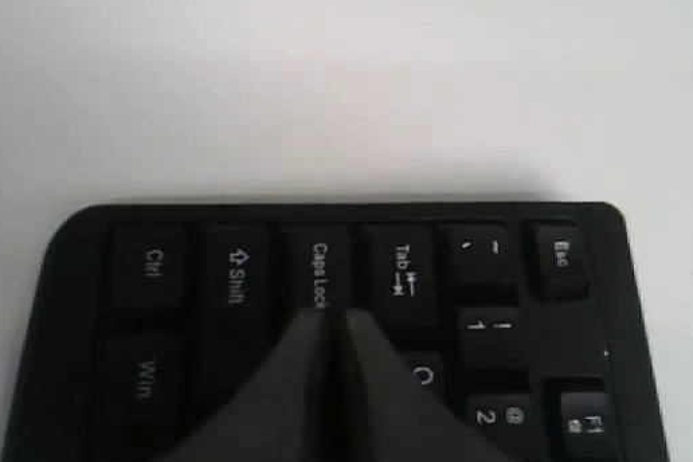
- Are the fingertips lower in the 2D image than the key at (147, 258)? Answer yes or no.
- Yes.
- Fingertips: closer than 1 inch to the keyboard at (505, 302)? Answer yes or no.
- no
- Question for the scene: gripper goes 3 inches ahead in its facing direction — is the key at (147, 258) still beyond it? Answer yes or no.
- no
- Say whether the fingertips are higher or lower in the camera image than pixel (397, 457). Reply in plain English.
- In the camera image, the fingertips appear higher than pixel (397, 457).
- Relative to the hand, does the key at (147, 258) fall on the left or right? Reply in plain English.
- Hmm, left.
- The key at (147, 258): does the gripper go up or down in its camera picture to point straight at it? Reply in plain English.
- Looks like up.
